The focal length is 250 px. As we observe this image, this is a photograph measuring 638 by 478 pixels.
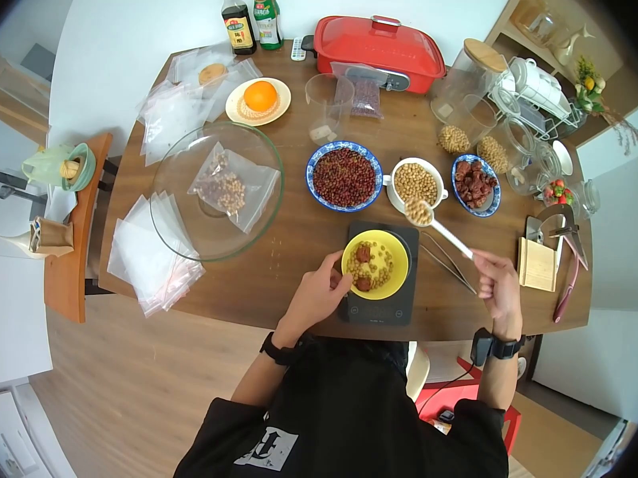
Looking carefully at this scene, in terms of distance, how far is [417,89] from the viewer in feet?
1.617

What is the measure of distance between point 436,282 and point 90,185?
1.368 meters

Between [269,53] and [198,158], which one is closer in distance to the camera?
[198,158]

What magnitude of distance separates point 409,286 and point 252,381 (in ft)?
1.102

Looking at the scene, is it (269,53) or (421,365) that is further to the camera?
(421,365)

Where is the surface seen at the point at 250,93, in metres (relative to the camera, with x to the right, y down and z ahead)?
(-0.142, -0.315, 0.448)

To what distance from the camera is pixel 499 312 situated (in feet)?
0.984

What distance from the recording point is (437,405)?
2.288 feet

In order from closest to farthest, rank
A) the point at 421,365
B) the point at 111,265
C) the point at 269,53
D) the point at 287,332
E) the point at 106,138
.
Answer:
the point at 287,332
the point at 111,265
the point at 269,53
the point at 421,365
the point at 106,138

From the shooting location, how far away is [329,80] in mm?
483

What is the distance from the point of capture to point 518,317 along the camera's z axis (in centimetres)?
27.8

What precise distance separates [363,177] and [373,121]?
16.8 cm

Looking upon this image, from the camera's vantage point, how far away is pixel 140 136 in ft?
1.613

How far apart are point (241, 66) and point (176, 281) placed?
1.906ft

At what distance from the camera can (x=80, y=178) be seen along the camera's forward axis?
66.0cm

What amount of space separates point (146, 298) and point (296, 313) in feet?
1.110

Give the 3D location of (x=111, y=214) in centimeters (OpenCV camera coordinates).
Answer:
(-53.2, -7.0, 46.3)

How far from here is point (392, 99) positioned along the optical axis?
52.5cm

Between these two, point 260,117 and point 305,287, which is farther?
point 260,117

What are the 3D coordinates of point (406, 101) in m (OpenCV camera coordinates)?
(0.226, -0.349, 0.526)

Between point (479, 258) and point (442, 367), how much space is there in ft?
3.916

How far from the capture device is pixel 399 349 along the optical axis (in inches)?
20.59

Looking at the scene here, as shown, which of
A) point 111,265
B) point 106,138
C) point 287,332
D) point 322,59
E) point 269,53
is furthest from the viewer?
point 106,138
